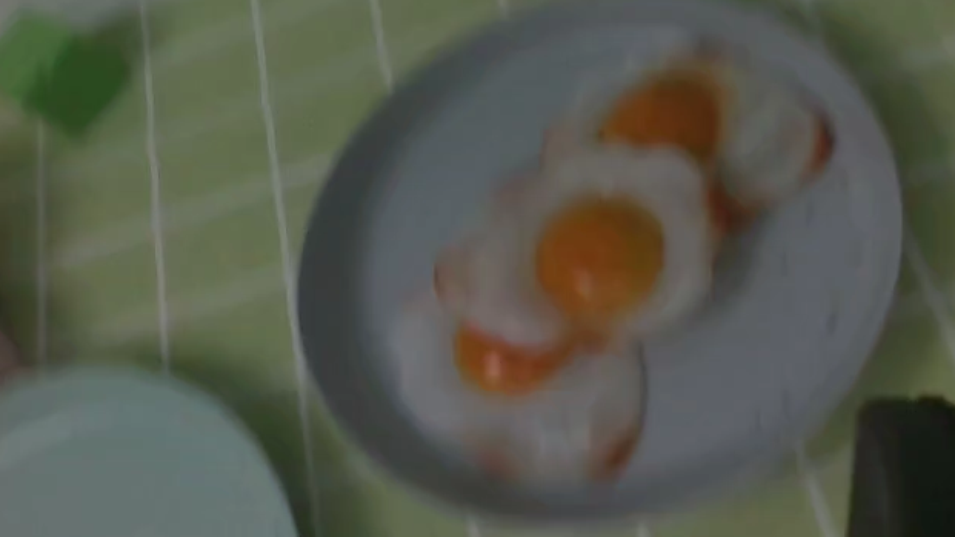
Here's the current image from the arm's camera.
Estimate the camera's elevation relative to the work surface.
About 382 mm
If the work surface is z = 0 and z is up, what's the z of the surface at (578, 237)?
About 16 mm
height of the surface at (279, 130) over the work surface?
About 0 mm
